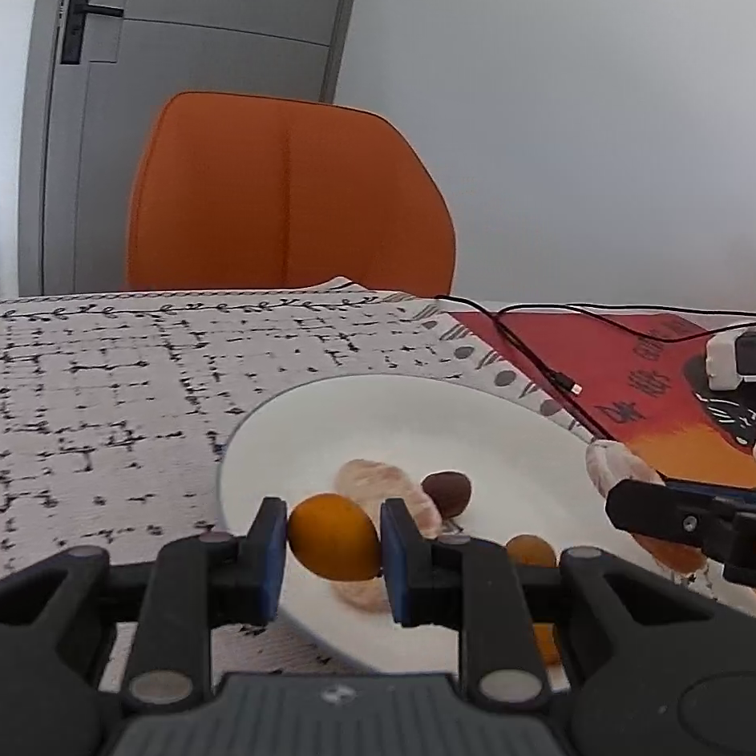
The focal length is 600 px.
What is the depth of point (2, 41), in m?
1.15
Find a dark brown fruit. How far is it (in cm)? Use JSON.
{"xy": [446, 489], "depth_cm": 27.3}
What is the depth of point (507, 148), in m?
1.09
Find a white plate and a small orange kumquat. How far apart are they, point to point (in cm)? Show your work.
White plate: pixel (407, 405), depth ~ 32.3 cm
Small orange kumquat: pixel (333, 535), depth ~ 13.5 cm
Difference in the image plane ~ 4.3 cm
Depth difference = 32.3 - 13.5 = 18.8 cm
Straight-line distance = sqrt(difference in the image plane**2 + depth difference**2) = sqrt(4.3**2 + 18.8**2) = 19.3 cm
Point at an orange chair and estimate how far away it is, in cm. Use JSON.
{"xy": [289, 209], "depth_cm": 78.2}
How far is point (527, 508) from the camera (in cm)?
29.2
